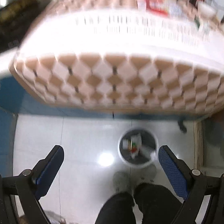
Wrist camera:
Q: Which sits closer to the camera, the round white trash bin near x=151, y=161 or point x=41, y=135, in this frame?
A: The round white trash bin near x=151, y=161
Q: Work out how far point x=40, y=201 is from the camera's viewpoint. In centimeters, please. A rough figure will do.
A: ~72 centimeters
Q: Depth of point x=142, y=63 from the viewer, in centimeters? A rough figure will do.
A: ~28 centimeters
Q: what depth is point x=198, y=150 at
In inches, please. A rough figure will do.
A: ~33 inches
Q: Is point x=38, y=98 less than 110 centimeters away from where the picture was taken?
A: Yes
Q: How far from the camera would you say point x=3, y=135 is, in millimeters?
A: ~761 millimeters
